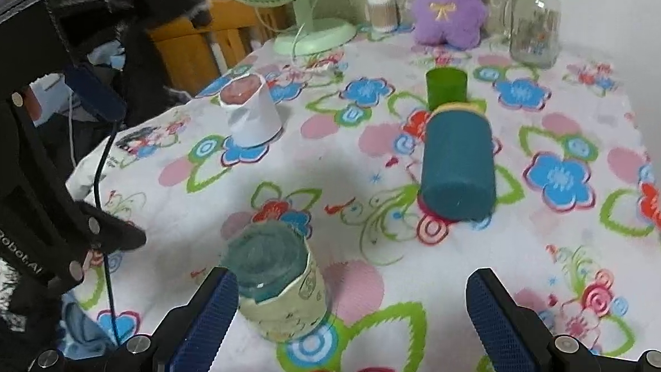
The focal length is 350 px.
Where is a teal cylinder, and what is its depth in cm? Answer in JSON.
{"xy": [458, 164], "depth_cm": 26.7}
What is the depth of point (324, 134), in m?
0.411
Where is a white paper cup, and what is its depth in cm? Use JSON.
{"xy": [250, 113], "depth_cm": 38.3}
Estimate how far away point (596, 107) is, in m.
0.378
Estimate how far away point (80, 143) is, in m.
0.831
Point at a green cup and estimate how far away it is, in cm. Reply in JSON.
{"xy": [445, 86], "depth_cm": 37.5}
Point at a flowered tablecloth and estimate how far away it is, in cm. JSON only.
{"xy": [551, 248], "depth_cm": 24.9}
